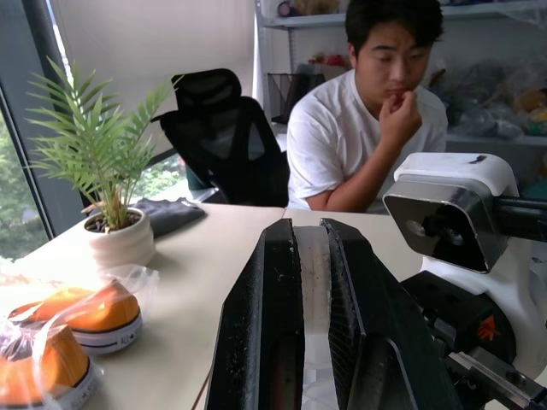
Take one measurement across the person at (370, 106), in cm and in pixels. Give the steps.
Actual span ≈ 41.4 cm
Edges: (295, 106), (444, 106)
Span in pixels = 444 - 295 = 149 px
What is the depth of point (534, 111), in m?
1.28
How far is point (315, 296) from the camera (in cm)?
8.4
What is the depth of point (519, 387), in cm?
11.1
